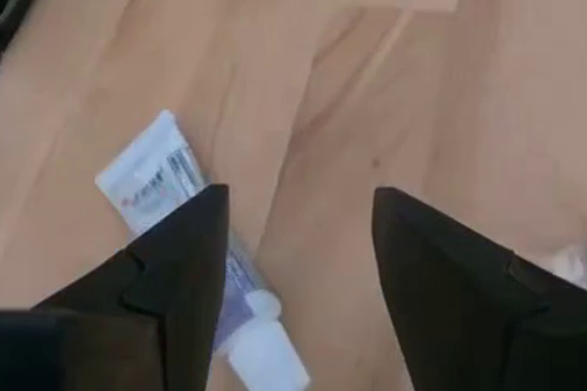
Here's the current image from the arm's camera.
From the wrist camera's view, on which side of the gripper, left or right, could another object sit without sharing the white toothpaste tube's side?
Answer:
right
With respect to the white toothpaste tube, does a leftward slide of the gripper in the camera image move it toward it or away from it?
Answer:
toward it
